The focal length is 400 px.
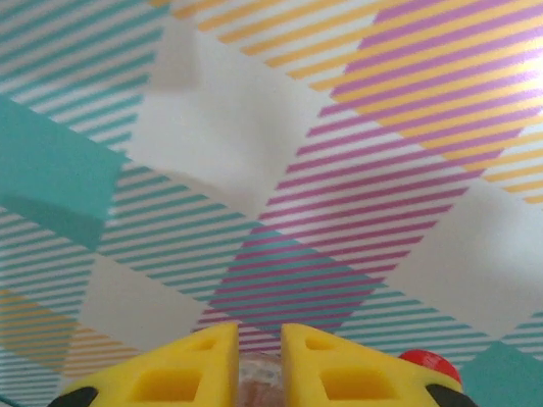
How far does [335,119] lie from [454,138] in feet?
0.19

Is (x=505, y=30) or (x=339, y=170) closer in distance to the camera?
(x=505, y=30)

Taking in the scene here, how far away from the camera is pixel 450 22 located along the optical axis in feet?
0.56

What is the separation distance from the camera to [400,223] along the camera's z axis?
0.23 metres

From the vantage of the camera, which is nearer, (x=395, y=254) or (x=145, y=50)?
(x=145, y=50)

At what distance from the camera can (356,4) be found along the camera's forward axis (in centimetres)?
17.4

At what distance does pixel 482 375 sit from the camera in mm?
283

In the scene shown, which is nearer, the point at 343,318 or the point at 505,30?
the point at 505,30

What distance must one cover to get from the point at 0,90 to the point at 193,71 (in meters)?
0.12

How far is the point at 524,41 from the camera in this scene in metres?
0.17

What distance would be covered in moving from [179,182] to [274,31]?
0.10 metres

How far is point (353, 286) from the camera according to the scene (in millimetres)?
259

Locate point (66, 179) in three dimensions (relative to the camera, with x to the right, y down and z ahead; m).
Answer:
(-0.131, -0.016, 0.250)

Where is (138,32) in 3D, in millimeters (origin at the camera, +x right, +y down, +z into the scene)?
(-66, -85, 194)

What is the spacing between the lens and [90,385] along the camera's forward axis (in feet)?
0.21

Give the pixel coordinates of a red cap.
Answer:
(431,361)

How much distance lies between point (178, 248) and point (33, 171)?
0.346 ft

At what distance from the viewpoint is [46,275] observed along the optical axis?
0.995 ft
